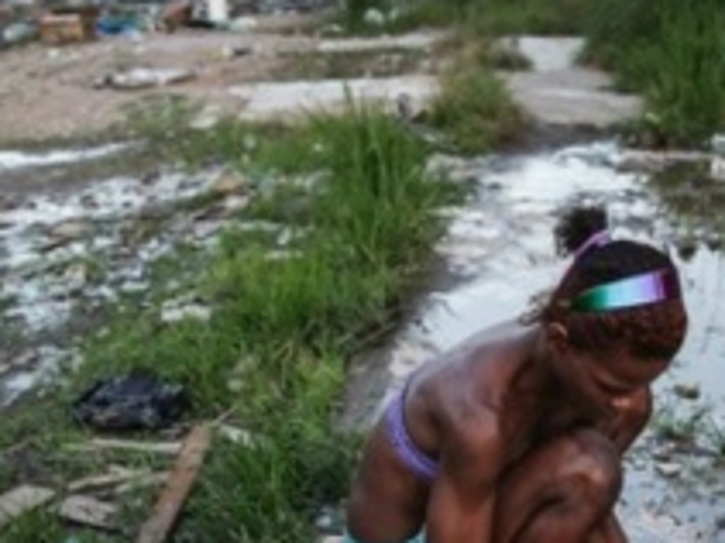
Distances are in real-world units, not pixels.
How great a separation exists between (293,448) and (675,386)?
1301 mm

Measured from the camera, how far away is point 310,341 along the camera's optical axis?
4447mm

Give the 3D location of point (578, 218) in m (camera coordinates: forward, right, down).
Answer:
(2.21, 0.36, -0.09)

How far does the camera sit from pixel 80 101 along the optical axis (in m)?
9.89

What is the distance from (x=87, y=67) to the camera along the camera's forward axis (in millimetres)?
11508

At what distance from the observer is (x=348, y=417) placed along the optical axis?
3.82 m

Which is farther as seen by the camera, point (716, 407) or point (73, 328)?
point (73, 328)

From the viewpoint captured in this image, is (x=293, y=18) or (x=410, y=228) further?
(x=293, y=18)

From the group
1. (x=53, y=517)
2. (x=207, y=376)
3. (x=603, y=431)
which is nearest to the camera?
(x=603, y=431)

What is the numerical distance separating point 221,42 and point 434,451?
11160mm

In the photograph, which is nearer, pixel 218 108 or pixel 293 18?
pixel 218 108

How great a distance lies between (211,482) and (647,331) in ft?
5.58

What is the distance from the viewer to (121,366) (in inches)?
173

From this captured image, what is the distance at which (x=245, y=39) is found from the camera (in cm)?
1319

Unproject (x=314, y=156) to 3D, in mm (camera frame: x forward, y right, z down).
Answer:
(6944, -229, -586)

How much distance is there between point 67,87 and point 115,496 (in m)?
7.38

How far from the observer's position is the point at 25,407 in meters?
4.28

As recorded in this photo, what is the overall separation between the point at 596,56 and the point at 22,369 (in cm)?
677

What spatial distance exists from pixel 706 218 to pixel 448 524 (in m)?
4.31

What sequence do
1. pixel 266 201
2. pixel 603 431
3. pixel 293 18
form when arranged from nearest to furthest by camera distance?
1. pixel 603 431
2. pixel 266 201
3. pixel 293 18

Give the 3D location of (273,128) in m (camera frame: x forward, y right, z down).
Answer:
(8.17, -0.51, -0.85)

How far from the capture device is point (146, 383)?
164 inches

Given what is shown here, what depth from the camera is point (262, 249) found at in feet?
17.8
